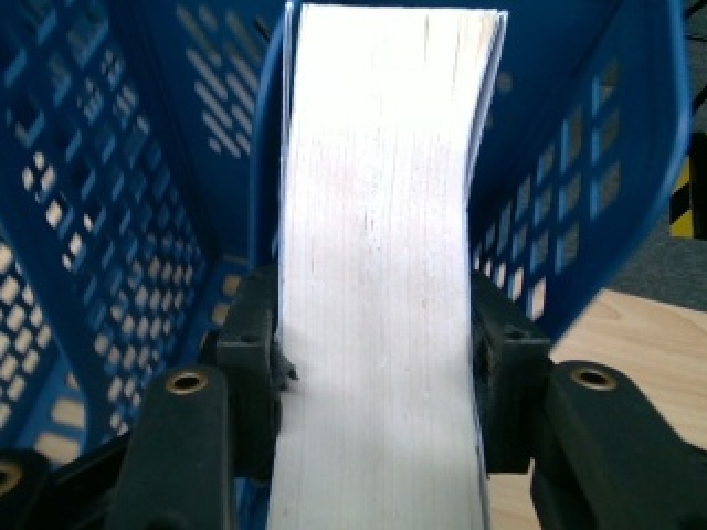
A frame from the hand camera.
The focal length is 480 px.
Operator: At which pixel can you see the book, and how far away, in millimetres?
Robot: 385,255, 89 millimeters
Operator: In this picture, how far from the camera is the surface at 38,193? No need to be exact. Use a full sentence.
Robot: As far as I can tell, the surface at 38,193 is 151 millimeters from the camera.
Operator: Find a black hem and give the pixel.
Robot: The camera can't see the black hem from here.
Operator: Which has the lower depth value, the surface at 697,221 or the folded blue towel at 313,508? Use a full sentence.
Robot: I'd need a view that shows the folded blue towel, and this one doesn't.
